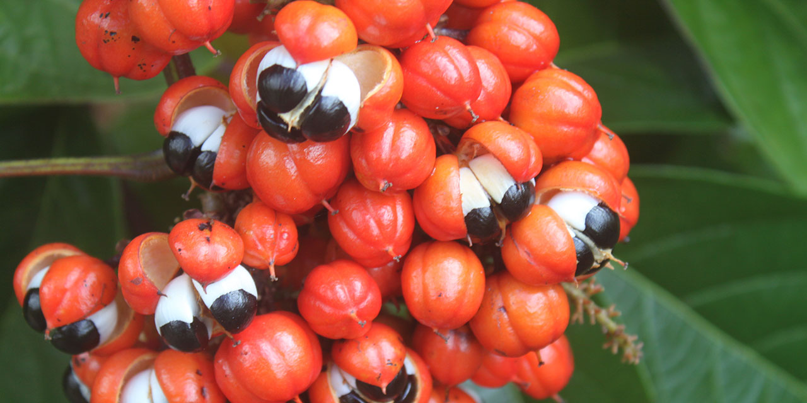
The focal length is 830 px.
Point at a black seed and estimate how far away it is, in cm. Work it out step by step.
Position in the image: (75, 337)
Endpoints: (51, 340), (99, 334)
Size in the image = sqrt((99 - 51)^2 + (340 - 334)^2) = 48 px
Real size ≈ 1.1 cm
Depth = focal length * real size / size in the image = 830 * 1.1 / 48 = 19.0 cm
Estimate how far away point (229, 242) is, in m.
0.162
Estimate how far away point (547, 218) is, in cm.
17.2
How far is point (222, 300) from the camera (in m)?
0.161
